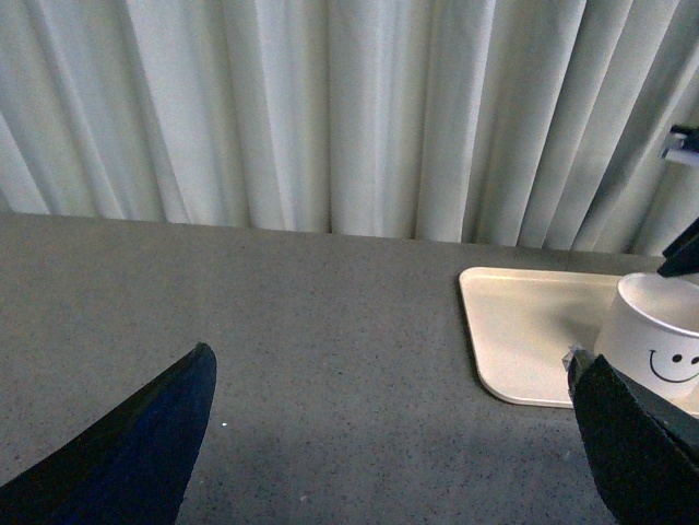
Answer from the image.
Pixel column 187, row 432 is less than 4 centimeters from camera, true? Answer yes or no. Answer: No
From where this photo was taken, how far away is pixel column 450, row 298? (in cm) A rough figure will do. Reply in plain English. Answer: Pixel column 450, row 298 is at a depth of 55 centimeters.
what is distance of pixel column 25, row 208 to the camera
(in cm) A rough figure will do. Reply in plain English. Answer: Along the camera's viewing axis, pixel column 25, row 208 is 72 centimeters out.
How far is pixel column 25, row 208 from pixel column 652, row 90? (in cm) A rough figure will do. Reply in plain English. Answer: The straight-line distance between pixel column 25, row 208 and pixel column 652, row 90 is 93 centimeters.
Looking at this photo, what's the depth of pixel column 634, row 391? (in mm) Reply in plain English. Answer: Pixel column 634, row 391 lies at roughly 82 millimeters from the camera.
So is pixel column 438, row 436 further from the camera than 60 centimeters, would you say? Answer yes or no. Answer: No
